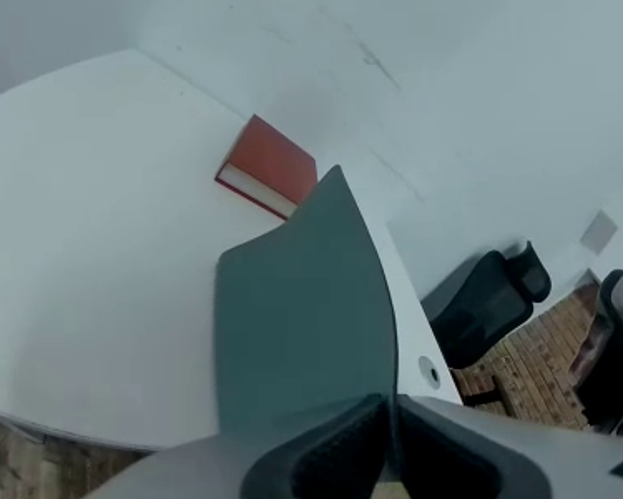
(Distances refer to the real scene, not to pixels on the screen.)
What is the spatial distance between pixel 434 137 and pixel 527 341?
133.6 cm

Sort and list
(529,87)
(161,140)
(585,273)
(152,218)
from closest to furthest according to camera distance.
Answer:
(152,218), (161,140), (529,87), (585,273)

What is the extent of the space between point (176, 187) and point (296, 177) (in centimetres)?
21.2

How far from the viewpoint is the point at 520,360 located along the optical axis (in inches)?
40.46

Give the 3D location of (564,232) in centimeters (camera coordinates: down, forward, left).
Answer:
(-11.8, 81.4, -118.1)

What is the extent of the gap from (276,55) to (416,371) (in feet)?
2.11

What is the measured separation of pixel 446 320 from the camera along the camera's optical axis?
909 mm

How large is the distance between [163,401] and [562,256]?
1.66 meters

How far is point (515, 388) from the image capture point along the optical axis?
0.98 meters

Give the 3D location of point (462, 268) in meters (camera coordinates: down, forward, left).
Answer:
(0.074, 0.935, -0.638)

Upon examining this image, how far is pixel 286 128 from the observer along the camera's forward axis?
1.847 ft

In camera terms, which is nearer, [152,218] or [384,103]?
[152,218]

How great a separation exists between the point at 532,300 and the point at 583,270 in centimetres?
45.1

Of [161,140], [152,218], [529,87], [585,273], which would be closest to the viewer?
[152,218]

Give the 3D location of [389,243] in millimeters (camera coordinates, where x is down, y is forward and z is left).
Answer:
(-19, 671, -213)

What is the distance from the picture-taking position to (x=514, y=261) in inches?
31.63

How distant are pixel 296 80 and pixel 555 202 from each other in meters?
1.03

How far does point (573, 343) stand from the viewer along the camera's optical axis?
817 millimetres

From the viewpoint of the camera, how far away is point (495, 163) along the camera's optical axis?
61.0 cm

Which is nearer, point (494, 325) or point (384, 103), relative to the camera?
point (384, 103)

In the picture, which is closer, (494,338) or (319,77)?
(319,77)

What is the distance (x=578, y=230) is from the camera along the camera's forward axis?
81.0 cm

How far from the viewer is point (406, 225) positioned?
76.5cm
